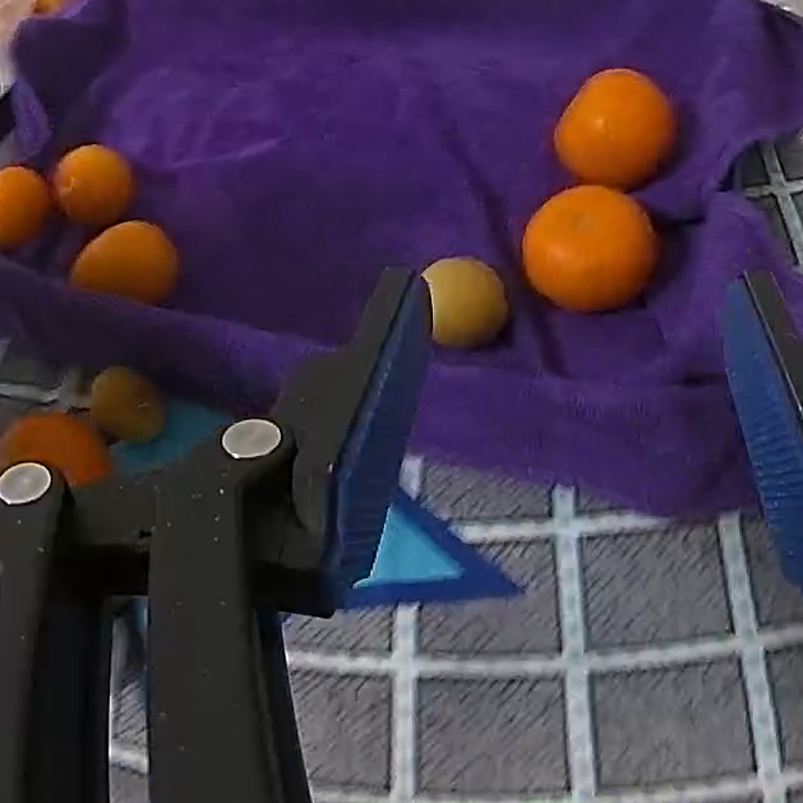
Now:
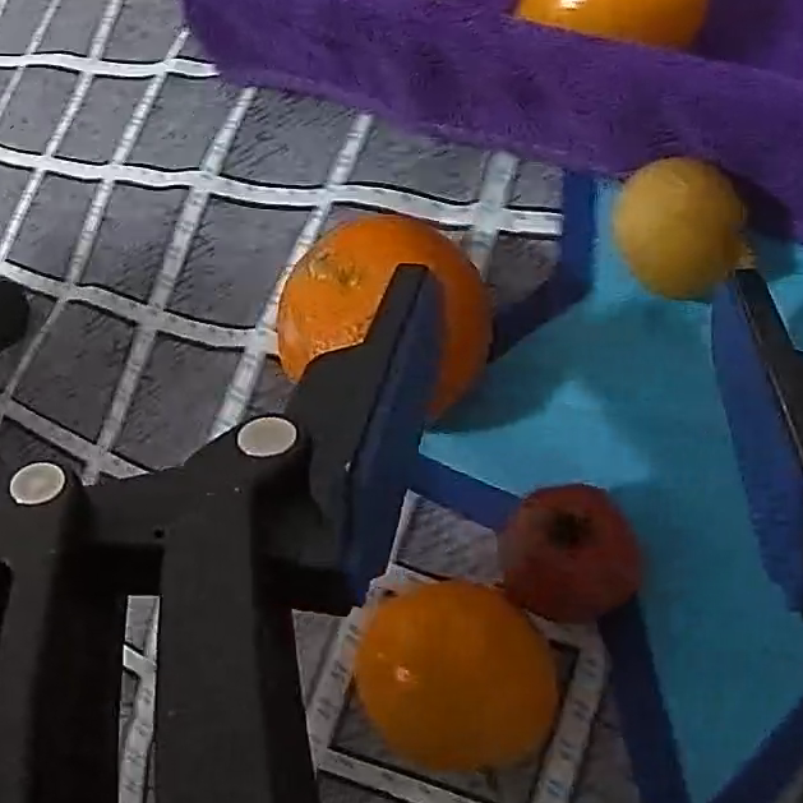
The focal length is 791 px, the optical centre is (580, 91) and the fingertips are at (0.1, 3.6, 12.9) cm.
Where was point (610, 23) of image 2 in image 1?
[116, 287]
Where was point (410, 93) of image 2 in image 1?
[23, 325]
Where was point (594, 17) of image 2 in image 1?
[107, 283]
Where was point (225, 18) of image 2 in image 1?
out of view
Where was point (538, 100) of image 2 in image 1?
[82, 332]
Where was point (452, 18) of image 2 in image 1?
[31, 281]
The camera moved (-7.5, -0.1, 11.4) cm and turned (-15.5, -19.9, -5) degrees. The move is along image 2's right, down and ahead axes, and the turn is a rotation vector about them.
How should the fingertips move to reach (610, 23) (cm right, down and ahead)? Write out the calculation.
Same point in image 1: (116, 287)
Lens distortion: too large to triangulate
Depth by eye: about 15.5 cm
Right of the camera = (x - centre x) * depth / focal length = (610 - 580) * 15.5 / 791 = 0.6 cm
Down from the camera = (y - centre y) * depth / focal length = (23 - 91) * 15.5 / 791 = -1.3 cm
From the fingertips = (right, down, depth) - fingertips = (0.6, -1.3, 15.5) - (0.1, 3.6, 12.9) = (0.5, -4.9, 2.6) cm
Would the fingertips close on that exact spot? no
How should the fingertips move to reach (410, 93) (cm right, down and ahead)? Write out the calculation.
Same point in image 1: (23, 325)
Lens distortion: too large to triangulate
Depth by eye: about 17.3 cm
Right of the camera = (x - centre x) * depth / focal length = (410 - 580) * 17.3 / 791 = -3.7 cm
Down from the camera = (y - centre y) * depth / focal length = (93 - 91) * 17.3 / 791 = 0.0 cm
From the fingertips = (right, down, depth) - fingertips = (-3.7, 0.0, 17.3) - (0.1, 3.6, 12.9) = (-3.8, -3.6, 4.4) cm
Would the fingertips close on that exact spot? no
